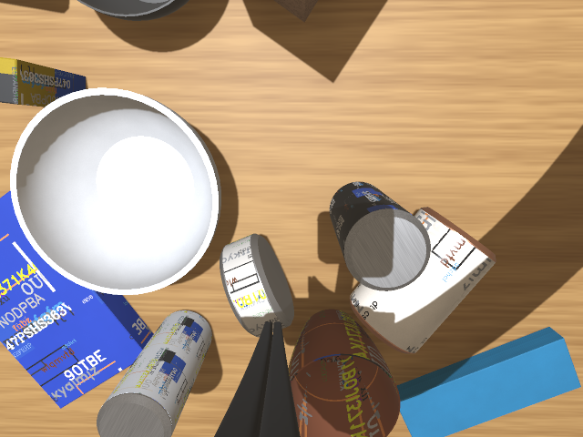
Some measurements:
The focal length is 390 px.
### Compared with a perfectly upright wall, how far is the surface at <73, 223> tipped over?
33°

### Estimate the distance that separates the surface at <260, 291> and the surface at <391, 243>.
112 millimeters

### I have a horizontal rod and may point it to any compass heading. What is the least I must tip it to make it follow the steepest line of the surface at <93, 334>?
0°

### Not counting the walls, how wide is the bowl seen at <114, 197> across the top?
153 millimeters

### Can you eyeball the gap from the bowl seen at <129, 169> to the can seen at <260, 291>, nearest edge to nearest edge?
12 millimeters

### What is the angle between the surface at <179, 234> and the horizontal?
44°

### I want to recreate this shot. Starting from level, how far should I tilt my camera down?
77°

